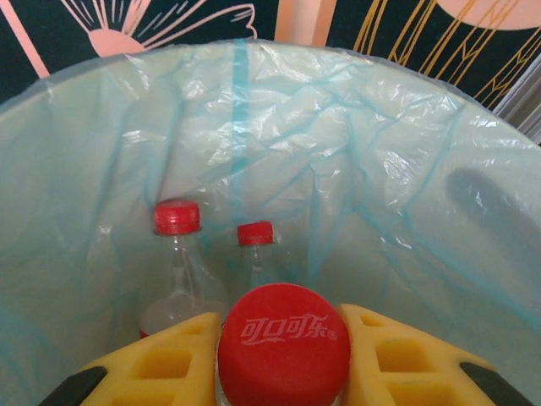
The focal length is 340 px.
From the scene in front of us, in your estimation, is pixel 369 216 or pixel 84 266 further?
pixel 369 216

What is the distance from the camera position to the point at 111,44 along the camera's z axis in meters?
0.243

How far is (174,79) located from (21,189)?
0.273ft

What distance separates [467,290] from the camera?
17.5cm

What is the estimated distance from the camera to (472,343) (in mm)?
178

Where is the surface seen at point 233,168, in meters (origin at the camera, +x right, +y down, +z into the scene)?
(-0.024, -0.024, 0.216)

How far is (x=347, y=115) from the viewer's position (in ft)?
0.615

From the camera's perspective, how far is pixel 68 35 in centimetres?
23.3

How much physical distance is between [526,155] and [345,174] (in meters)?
0.090

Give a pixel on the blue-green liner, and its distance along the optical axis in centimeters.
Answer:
(338, 169), 20.6 centimeters

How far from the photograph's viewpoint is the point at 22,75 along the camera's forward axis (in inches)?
9.88

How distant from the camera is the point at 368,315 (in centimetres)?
8.3

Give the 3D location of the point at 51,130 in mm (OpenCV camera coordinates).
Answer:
(-89, -31, 134)

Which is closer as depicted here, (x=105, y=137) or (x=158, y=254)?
(x=105, y=137)

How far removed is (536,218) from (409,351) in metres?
0.124

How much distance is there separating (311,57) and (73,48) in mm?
181

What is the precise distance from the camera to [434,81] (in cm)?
17.0

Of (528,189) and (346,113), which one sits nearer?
(528,189)
